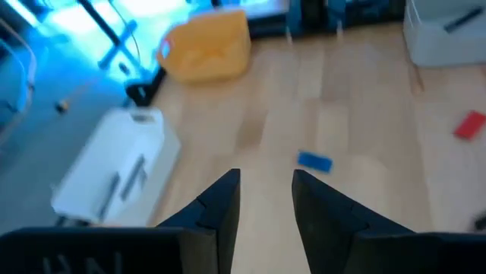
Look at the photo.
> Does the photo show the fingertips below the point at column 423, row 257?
no
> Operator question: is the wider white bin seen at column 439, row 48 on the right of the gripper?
yes
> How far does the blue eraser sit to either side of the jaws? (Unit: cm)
right by 10 centimetres
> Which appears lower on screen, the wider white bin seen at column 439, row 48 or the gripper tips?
the gripper tips
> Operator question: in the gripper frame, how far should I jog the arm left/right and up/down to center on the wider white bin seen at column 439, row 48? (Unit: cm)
right by 29 centimetres, up by 6 centimetres
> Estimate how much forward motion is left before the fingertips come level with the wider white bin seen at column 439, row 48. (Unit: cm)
30 centimetres
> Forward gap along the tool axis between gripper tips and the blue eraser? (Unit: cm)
24 centimetres
